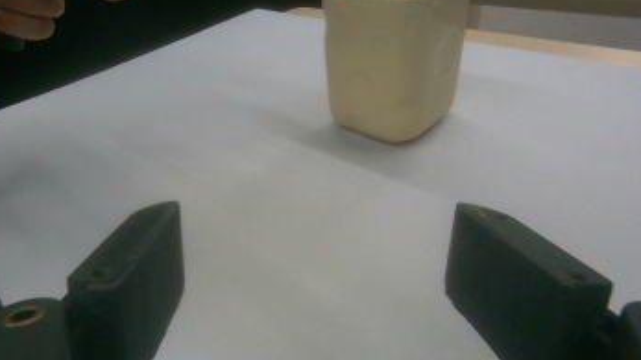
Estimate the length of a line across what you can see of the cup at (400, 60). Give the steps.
Physical size ≈ 9.6 cm
Opposite edges: (327, 60), (459, 60)
Size in the image = 459 − 327 = 132 px
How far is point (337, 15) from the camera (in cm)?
28.3
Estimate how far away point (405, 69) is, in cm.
27.1
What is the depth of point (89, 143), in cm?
38.2
